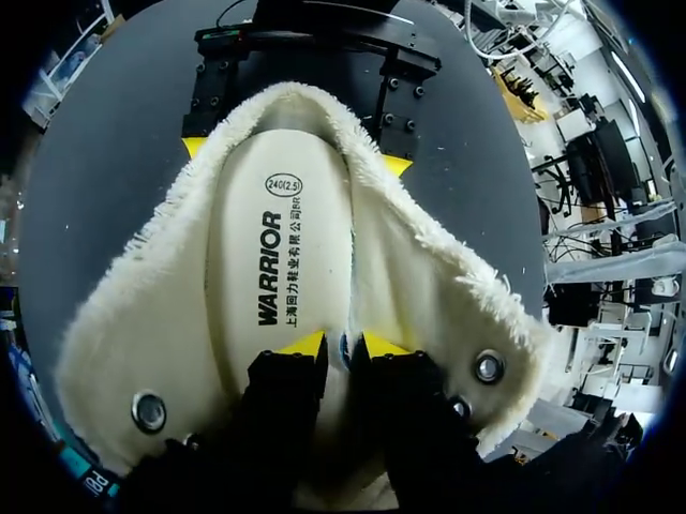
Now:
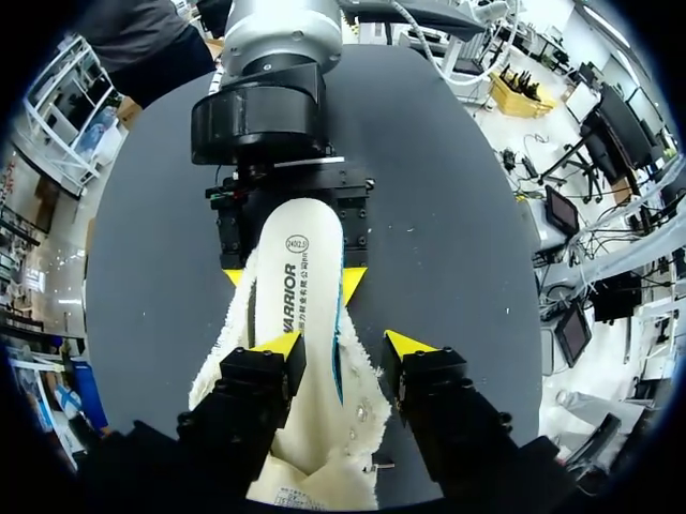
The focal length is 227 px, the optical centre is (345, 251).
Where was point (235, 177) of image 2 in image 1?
[246, 21]
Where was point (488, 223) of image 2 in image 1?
[510, 175]
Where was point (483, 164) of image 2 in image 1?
[505, 122]
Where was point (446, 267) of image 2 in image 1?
[475, 203]
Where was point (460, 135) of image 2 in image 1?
[485, 89]
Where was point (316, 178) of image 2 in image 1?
[376, 28]
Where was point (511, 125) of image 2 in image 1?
hidden
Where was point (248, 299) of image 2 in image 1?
[218, 161]
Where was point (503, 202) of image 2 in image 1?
[521, 163]
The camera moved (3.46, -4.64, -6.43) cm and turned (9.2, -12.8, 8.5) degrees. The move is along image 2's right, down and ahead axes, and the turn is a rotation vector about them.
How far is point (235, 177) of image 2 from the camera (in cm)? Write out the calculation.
Same point in image 1: (246, 21)
Lens distortion: too large to triangulate
Depth ≈ 16.2 cm
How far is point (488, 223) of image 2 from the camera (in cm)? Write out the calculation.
Same point in image 1: (510, 175)
Lens distortion: too large to triangulate
Depth ≈ 21.0 cm
